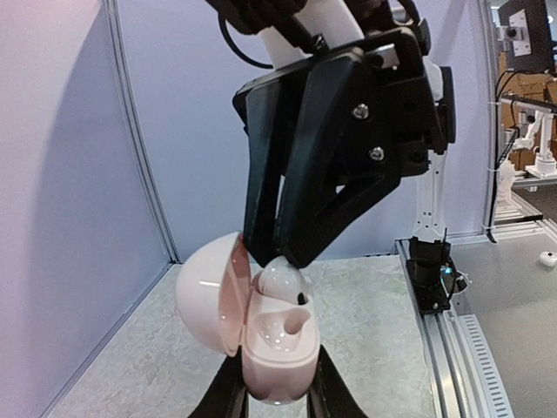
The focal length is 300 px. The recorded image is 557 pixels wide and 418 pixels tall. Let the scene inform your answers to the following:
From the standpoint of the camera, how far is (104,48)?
2.302 feet

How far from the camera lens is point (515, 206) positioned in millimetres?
828

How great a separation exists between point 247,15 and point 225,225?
0.819 metres

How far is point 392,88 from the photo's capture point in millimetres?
118

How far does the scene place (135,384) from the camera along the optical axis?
0.475 meters

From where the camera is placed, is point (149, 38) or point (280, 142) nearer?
point (280, 142)

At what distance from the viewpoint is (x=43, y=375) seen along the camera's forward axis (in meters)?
0.427

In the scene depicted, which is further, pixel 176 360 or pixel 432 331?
pixel 176 360

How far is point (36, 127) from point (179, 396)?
638 mm

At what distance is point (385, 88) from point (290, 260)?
0.086m

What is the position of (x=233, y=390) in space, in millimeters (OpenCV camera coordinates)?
(-11, 49, 68)

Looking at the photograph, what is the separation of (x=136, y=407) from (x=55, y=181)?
516 mm

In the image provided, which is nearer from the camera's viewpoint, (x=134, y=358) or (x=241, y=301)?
(x=241, y=301)

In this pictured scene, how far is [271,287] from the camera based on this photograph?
0.086 m

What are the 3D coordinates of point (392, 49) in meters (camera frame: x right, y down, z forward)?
(0.051, -0.068, 0.110)

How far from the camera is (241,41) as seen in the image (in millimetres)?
682

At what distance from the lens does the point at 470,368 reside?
0.379 meters

